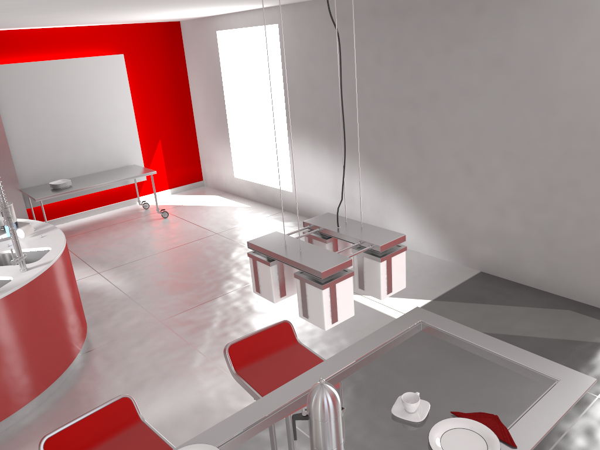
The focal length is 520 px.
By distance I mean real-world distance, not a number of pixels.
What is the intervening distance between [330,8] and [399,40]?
3.26ft

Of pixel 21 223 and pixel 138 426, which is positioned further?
pixel 21 223

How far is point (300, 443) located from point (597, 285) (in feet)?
11.3

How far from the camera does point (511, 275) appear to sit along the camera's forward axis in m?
4.72

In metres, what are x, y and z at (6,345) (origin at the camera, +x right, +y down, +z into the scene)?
(-1.85, 0.76, 3.27)

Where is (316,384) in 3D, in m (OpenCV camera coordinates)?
(0.05, 0.47, 1.54)

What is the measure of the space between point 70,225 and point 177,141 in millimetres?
2102

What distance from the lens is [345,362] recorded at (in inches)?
82.0

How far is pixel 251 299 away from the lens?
4.79m

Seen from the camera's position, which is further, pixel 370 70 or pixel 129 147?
pixel 129 147

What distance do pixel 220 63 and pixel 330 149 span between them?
242 cm

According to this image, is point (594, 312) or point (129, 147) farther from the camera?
point (129, 147)

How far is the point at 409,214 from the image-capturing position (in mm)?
5452

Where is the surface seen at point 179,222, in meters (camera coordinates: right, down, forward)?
(-1.64, -0.04, 7.06)

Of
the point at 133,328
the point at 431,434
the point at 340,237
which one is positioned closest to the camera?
the point at 340,237

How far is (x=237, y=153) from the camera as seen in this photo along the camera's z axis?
7.89m

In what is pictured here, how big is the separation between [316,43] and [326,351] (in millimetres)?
3544

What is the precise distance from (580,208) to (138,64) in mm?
6213

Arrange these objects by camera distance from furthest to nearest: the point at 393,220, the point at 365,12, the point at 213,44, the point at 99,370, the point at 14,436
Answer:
1. the point at 213,44
2. the point at 393,220
3. the point at 365,12
4. the point at 99,370
5. the point at 14,436

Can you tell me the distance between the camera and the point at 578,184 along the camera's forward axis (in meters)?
4.05

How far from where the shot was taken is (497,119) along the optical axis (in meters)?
4.41

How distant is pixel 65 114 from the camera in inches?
270

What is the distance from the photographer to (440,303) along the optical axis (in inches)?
176
